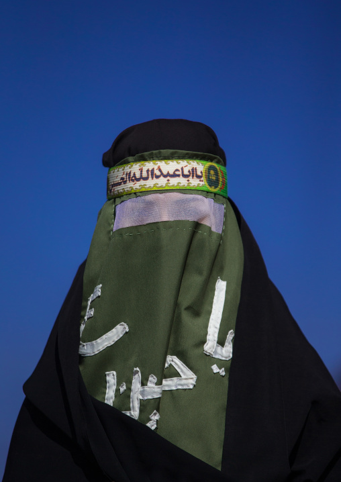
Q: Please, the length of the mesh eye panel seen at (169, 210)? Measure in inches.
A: 6.2in.
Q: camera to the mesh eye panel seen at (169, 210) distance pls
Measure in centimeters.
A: 101.2cm.
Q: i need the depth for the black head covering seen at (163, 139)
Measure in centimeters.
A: 105.2cm.
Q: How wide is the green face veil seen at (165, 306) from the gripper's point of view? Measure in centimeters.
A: 21.9cm.
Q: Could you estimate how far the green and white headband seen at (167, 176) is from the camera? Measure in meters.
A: 1.023m.
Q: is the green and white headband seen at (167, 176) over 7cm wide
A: No.
